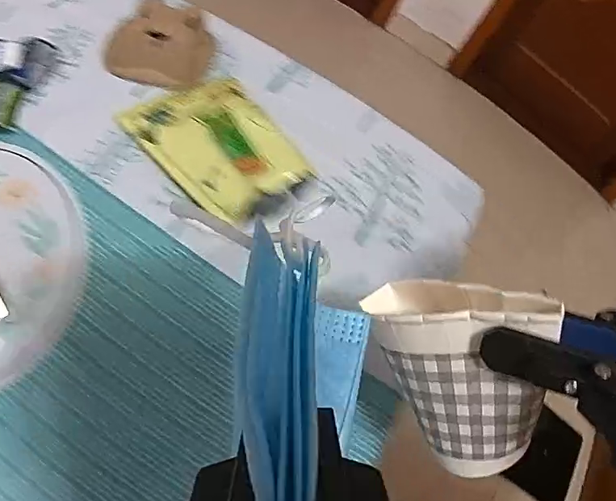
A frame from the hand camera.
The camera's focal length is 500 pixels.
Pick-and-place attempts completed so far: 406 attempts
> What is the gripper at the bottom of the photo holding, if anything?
It is holding something blue and folded that looks like a face mask.
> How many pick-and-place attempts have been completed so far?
406 attempts
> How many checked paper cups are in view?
There is one checked paper cup.
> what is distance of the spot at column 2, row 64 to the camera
35.7 centimetres.
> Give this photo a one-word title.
Tabletop
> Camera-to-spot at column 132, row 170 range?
39.7 centimetres.
